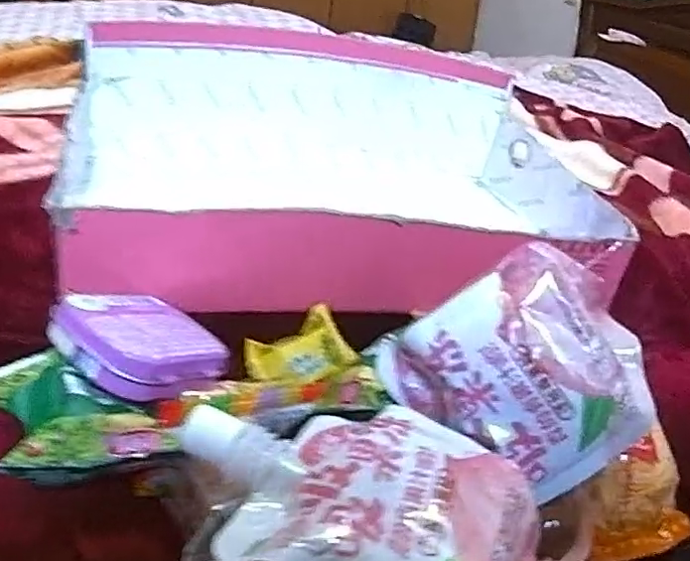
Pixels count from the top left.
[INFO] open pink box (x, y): (298, 234)
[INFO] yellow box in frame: 0
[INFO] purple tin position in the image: (140, 347)
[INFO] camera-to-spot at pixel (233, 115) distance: 0.367 m
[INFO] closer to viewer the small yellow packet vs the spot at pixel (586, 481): the spot at pixel (586, 481)
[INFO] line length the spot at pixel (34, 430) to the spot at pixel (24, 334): 0.052 m
